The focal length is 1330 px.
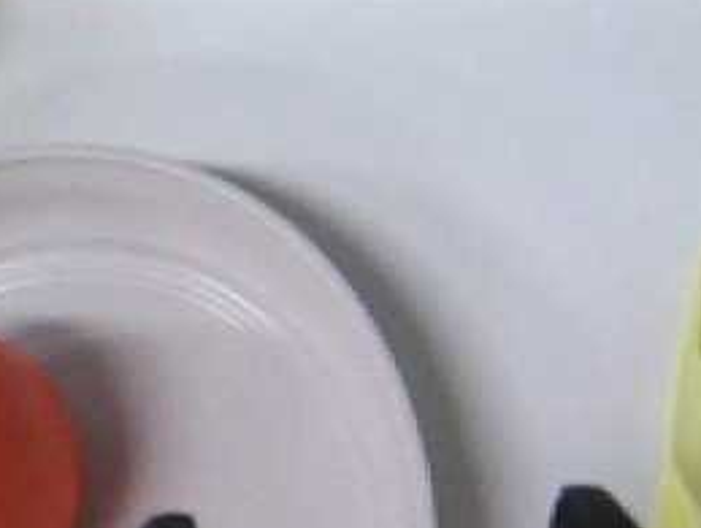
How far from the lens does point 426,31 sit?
0.306 metres

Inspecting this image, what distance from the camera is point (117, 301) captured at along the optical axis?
0.301m

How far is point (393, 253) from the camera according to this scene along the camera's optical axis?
28.5 centimetres

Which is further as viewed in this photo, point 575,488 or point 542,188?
point 542,188

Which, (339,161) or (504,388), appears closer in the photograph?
(504,388)

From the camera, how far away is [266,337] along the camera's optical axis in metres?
0.286

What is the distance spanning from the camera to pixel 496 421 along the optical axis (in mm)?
262

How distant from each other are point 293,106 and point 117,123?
0.149 ft

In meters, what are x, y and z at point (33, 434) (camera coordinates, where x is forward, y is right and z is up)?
(0.248, -0.059, -0.031)

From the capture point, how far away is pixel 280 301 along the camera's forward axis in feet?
0.945

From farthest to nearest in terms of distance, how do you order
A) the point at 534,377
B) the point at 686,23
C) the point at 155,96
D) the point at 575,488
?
1. the point at 155,96
2. the point at 686,23
3. the point at 534,377
4. the point at 575,488

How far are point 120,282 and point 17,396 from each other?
0.057 m

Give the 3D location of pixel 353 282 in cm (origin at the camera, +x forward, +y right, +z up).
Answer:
(28.5, 0.1, -0.4)

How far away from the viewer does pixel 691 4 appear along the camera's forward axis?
11.29 inches

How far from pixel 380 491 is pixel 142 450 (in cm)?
5.5

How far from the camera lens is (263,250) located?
0.952 feet

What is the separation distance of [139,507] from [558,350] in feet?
0.303

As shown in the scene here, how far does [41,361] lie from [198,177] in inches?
2.20

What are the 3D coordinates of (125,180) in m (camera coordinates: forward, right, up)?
(0.308, -0.052, 0.019)

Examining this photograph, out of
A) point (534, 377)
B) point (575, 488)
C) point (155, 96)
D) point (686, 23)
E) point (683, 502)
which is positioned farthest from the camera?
point (155, 96)

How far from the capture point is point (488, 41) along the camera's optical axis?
0.300 m

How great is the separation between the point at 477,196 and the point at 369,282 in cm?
3.0
